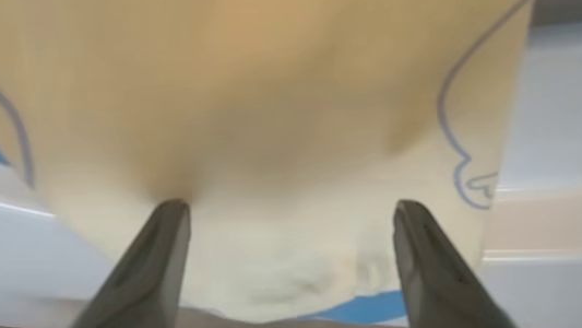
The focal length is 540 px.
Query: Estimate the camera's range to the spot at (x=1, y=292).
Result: The spot at (x=1, y=292) sits about 261 millimeters away.
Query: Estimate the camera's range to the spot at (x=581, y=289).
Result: The spot at (x=581, y=289) sits about 184 millimeters away.
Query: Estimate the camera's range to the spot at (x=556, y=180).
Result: The spot at (x=556, y=180) sits about 154 millimeters away.
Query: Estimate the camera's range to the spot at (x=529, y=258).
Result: The spot at (x=529, y=258) sits about 166 millimeters away.
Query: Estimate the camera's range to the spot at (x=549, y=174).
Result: The spot at (x=549, y=174) sits about 153 millimeters away.
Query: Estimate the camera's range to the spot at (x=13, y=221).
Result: The spot at (x=13, y=221) sits about 178 millimeters away.
